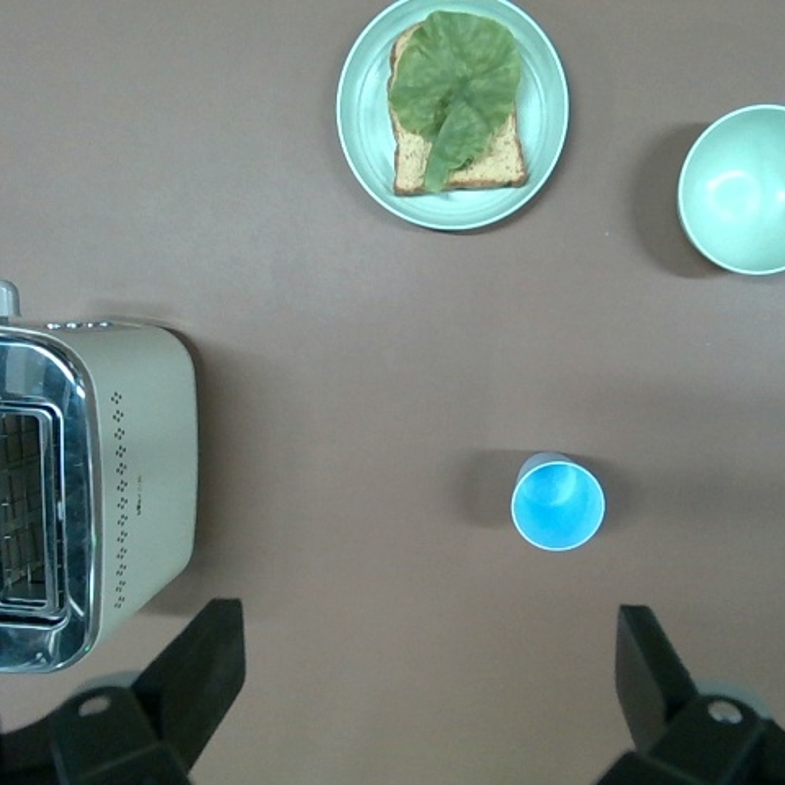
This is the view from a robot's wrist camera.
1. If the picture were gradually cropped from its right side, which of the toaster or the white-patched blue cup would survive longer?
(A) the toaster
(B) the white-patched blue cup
(A) the toaster
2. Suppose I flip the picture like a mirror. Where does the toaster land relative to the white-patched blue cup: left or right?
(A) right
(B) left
(A) right
